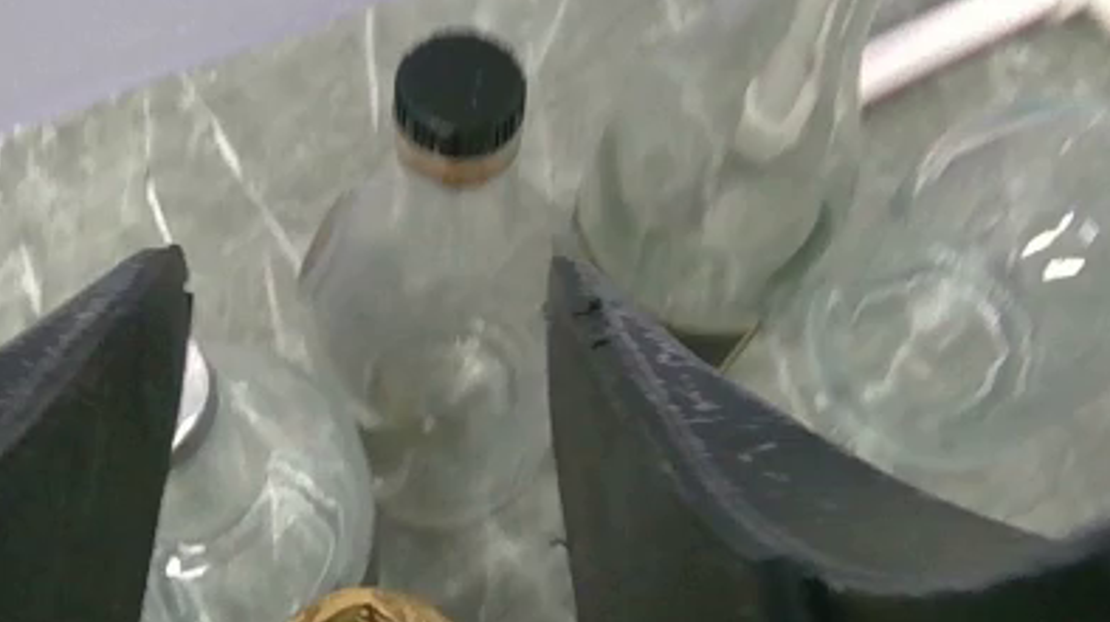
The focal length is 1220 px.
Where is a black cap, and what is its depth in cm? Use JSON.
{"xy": [457, 74], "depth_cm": 26.2}
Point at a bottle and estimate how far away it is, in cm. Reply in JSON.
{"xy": [722, 173], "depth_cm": 33.8}
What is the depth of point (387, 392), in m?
0.359
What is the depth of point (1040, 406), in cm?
40.2
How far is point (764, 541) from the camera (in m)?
0.065
